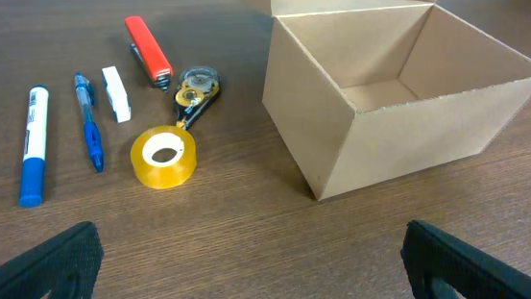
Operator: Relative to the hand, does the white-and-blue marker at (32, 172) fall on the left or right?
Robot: My answer: left.
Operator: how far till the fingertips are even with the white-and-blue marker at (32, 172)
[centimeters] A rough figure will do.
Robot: About 13 cm.
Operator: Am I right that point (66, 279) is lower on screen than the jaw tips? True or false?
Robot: True.
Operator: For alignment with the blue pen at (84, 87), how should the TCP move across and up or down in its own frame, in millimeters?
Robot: To line the gripper up with the blue pen at (84, 87) in its own frame, it should move 178 mm to the left and 32 mm down.
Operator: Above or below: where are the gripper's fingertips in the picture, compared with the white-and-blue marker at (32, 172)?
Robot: The gripper's fingertips appear below the white-and-blue marker at (32, 172) in the picture.
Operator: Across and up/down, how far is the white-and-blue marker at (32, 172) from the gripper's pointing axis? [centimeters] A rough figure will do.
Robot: It's 17 cm to the left and 7 cm down in the gripper's frame.
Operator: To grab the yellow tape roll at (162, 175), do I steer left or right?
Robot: That's left.
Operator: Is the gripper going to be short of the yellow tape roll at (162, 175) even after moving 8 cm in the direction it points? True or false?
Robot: true
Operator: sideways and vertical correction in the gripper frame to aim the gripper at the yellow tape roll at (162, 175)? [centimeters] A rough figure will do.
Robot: To center the yellow tape roll at (162, 175) on the tool axis, the gripper moves 7 cm to the left and 7 cm down.
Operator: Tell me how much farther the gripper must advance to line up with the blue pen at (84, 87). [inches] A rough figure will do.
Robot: The blue pen at (84, 87) is 9 in ahead.
